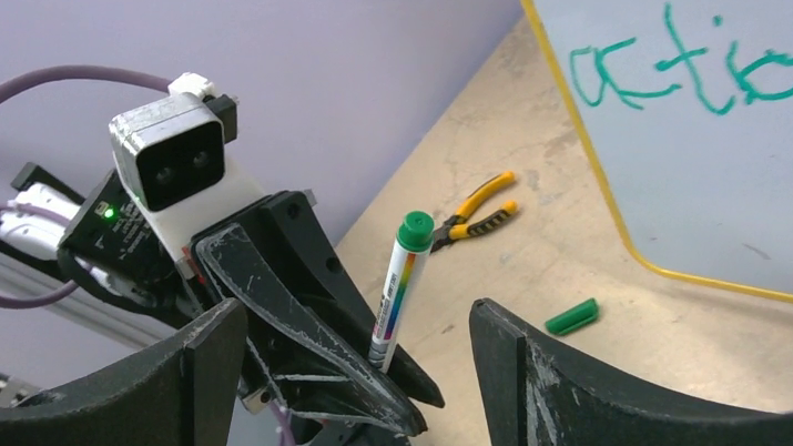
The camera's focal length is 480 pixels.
<question>The small green cap near (415, 233) sideways from the fingers: how far, in mm? Use signs: + is right.</question>
<answer>+16</answer>
<question>I need to line up with the board near (685, 62). How far sideways, in mm? Positive means right.</question>
<answer>+146</answer>
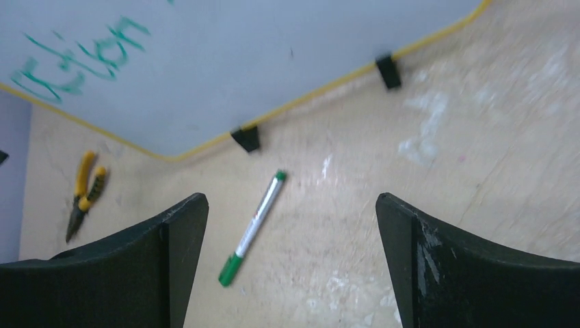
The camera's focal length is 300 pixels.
<question>The board near (165, 72) sideways from the fingers: how far, in mm? Positive means right.</question>
<answer>-101</answer>
<question>I need to line up with the small green cap near (232, 264). How far sideways, in mm? Positive means right.</question>
<answer>-64</answer>
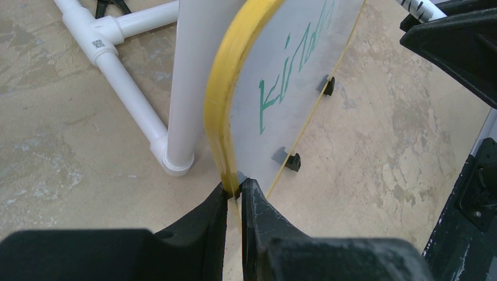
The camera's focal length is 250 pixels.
<question>The white marker near (428, 14) sideways from the fingers: how far, in mm? Use signs: + is right.</question>
<answer>+114</answer>
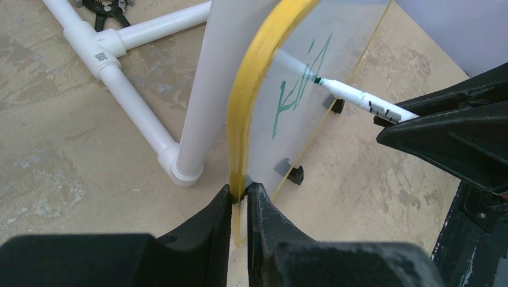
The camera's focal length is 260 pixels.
<question>The white marker near (365, 101) sideways from the fingers: how far, in mm? Use signs: + is right.</question>
<answer>+72</answer>
